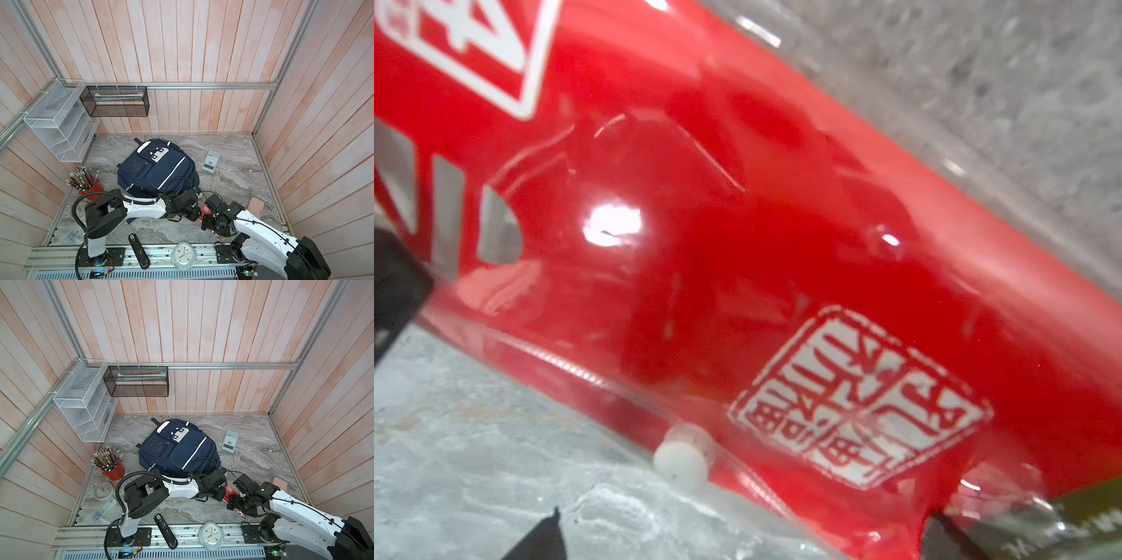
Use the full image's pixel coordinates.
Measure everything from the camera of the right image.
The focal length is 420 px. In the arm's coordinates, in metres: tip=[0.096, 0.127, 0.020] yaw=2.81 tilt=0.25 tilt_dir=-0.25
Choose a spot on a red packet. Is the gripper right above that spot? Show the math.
Red packet: pixel (689, 225)
Going straight down, the gripper lands at: (744, 510)
Gap right in the picture: about -0.009 m
Gap up in the picture: about 0.067 m
Picture right, in the arm's axes = (cos(yaw), sin(yaw)) = (cos(2.81), sin(2.81)) = (-0.946, 0.326)
Picture up, in the arm's axes = (-sin(yaw), cos(yaw)) = (-0.326, -0.946)
Move = gap right * picture right + gap up * picture up = -0.009 * (-0.946, 0.326) + 0.067 * (-0.326, -0.946) = (-0.013, -0.066) m
Goal = tip + move = (0.096, 0.127) + (-0.013, -0.066) = (0.083, 0.061) m
Distance to move = sqrt((-0.013)^2 + (-0.066)^2) = 0.067 m
Lined up (within 0.02 m)? 0.067 >= 0.02, so no
